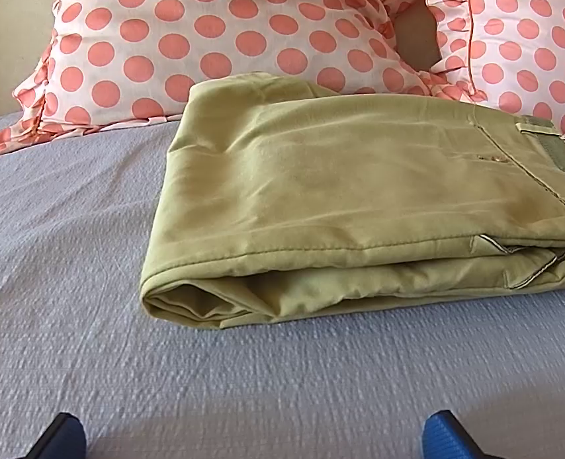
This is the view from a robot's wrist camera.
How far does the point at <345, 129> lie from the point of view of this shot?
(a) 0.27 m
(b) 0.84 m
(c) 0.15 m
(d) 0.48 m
a
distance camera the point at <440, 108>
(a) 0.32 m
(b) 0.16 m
a
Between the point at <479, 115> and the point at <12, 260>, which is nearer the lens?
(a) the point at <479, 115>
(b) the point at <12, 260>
b
